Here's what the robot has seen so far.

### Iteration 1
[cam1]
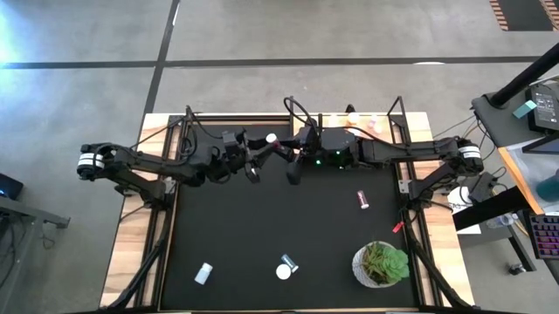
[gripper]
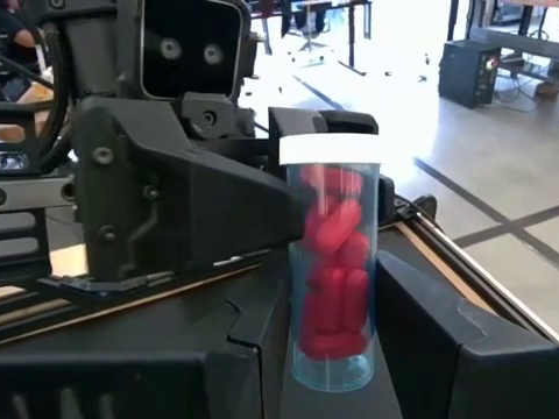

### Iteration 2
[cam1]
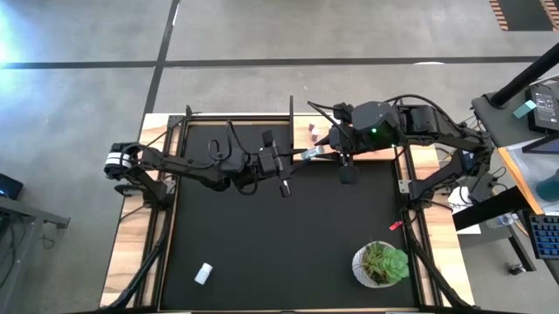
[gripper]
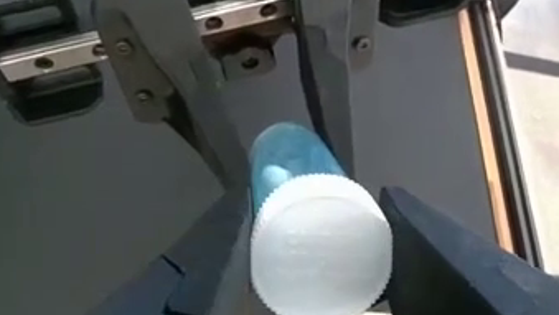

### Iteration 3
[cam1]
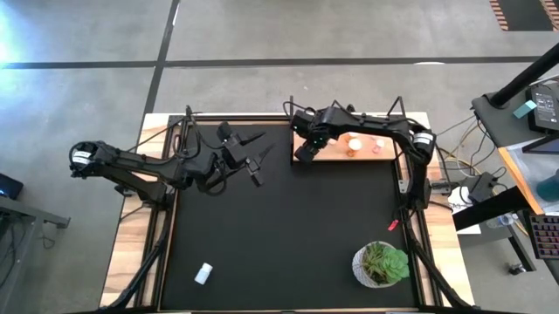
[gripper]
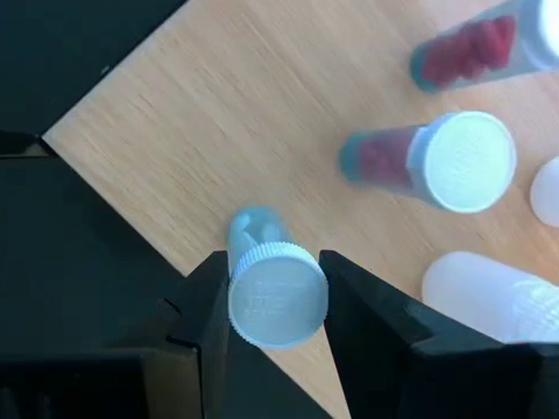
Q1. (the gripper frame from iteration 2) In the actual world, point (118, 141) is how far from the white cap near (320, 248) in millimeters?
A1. Approximately 461mm.

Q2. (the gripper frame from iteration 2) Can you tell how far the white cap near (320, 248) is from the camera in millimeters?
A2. Approximately 93mm.

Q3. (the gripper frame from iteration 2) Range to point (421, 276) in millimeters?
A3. Approximately 83mm.

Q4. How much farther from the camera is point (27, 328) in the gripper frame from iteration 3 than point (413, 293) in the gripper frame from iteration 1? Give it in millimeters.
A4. 109mm.

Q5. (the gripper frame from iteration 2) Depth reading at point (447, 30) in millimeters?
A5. Approximately 702mm.

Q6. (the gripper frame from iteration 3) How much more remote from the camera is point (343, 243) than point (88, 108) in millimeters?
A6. Approximately 30mm.

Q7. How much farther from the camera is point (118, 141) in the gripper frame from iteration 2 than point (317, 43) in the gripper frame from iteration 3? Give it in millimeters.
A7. 372mm.

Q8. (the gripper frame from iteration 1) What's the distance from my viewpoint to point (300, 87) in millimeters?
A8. Approximately 4120mm.

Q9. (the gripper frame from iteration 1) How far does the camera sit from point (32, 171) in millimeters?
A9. Approximately 132mm.

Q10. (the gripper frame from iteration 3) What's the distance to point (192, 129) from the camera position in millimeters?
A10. Approximately 144mm.

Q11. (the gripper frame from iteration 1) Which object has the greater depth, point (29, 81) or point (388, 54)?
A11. Point (388, 54).

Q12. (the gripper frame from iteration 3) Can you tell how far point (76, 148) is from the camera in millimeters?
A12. Approximately 136mm.

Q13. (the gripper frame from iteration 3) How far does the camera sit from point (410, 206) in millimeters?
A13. Approximately 169mm.

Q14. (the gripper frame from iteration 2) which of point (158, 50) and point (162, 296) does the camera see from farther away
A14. Point (158, 50).

